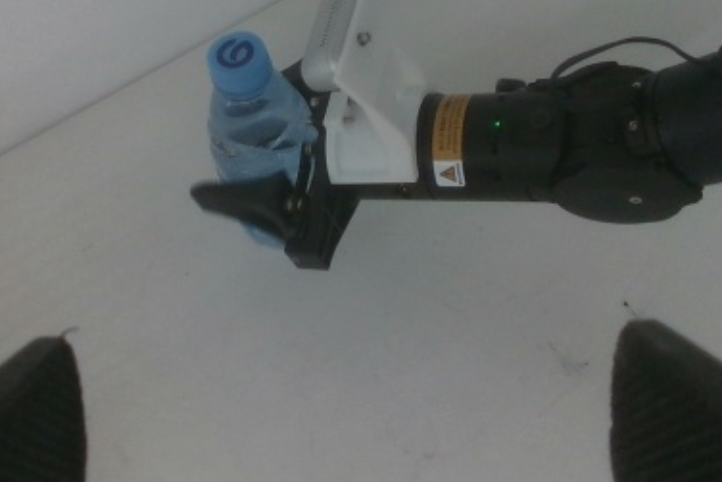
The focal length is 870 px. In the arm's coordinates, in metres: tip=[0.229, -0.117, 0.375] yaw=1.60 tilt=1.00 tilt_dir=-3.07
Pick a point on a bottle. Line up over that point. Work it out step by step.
Bottle: pixel (260, 125)
Going straight down, the gripper lands: below the image
Error right in the image ≈ -0.052 m
Error up in the image ≈ 0.240 m
Image right, in the arm's axes = (cos(yaw), sin(yaw)) = (cos(1.60), sin(1.60)) = (-0.029, 1.000)
Image up, in the arm's axes = (-sin(yaw), cos(yaw)) = (-1.000, -0.029)
Move = error right · image right + error up · image up = -0.052 · (-0.029, 1.000) + 0.240 · (-1.000, -0.029) = (-0.238, -0.059) m
New position = tip + move = (0.229, -0.117) + (-0.238, -0.059) = (-0.009, -0.176) m
Length of the move = √((-0.238)² + (-0.059)²) = 0.245 m
Already lined up (within 0.02 m)? 0.245 ≥ 0.02, so no
